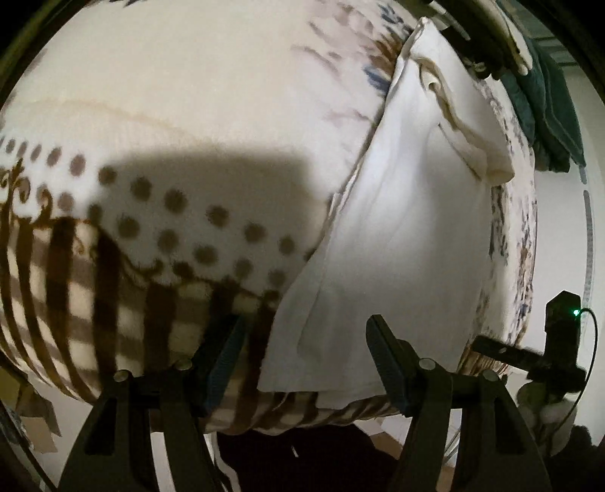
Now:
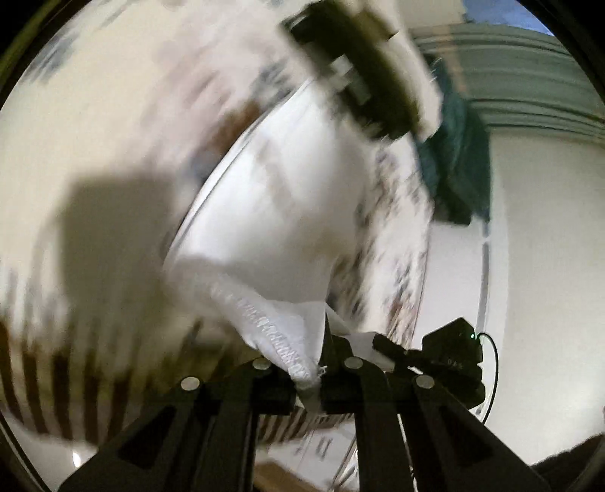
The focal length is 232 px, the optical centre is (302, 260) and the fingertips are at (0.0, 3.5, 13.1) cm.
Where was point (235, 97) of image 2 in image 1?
[376, 28]
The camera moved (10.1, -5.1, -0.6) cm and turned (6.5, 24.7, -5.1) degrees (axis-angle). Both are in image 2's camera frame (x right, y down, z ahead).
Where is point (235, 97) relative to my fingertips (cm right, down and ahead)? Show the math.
In image 1: (376, 28)
Lens distortion: too large to triangulate
Depth by eye: about 19.2 cm
Right of the camera: about -7.0 cm
Down from the camera: about -17.1 cm
Offset = (right, down, depth) - fingertips = (-7.0, -17.1, 19.2) - (0.0, 3.5, 13.1) = (-7.0, -20.6, 6.1) cm
Would the fingertips close on that exact spot? no
